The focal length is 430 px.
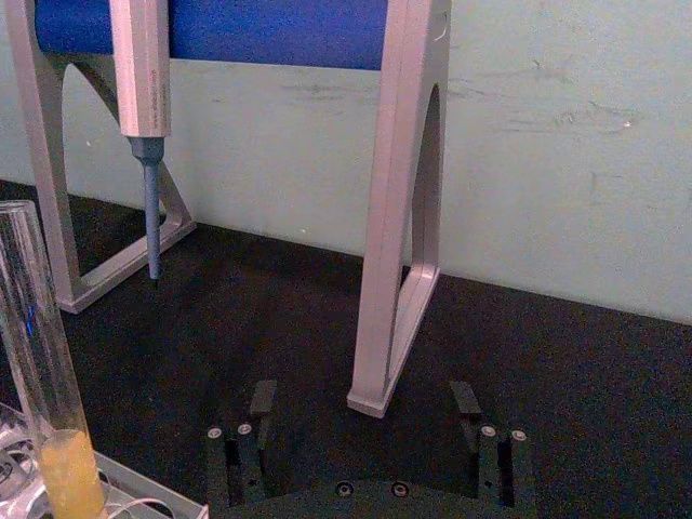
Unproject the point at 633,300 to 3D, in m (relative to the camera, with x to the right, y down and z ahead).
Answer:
(0.245, 0.034, 0.357)

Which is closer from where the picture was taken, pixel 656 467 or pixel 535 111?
pixel 656 467

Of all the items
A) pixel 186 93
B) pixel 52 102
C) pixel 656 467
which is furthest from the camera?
pixel 186 93

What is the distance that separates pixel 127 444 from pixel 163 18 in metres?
0.26

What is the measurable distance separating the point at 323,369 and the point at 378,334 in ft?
0.24

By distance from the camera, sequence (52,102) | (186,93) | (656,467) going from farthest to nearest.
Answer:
(186,93) → (52,102) → (656,467)

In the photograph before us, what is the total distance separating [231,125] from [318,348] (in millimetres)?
239

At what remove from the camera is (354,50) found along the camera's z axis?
0.21 m

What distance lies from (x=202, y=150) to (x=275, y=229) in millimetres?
113

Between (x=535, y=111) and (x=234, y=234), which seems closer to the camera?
(x=535, y=111)

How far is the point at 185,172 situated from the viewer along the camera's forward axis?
0.48 metres

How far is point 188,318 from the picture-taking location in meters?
0.36

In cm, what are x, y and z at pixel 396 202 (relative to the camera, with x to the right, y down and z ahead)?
(2.8, -3.0, 22.6)

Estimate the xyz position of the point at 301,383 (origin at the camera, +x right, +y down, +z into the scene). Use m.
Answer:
(-0.030, 0.088, 0.304)

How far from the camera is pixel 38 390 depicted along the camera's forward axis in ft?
0.52

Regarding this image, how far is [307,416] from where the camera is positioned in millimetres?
281

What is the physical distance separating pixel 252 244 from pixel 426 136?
24.3 centimetres

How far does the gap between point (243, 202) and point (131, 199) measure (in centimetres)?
17.6

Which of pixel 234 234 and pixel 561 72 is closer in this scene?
pixel 561 72

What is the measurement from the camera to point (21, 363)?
15.6 cm

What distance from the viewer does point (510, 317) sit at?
1.161 feet

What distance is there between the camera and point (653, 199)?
12.36 inches

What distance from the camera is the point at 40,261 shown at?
0.16 m
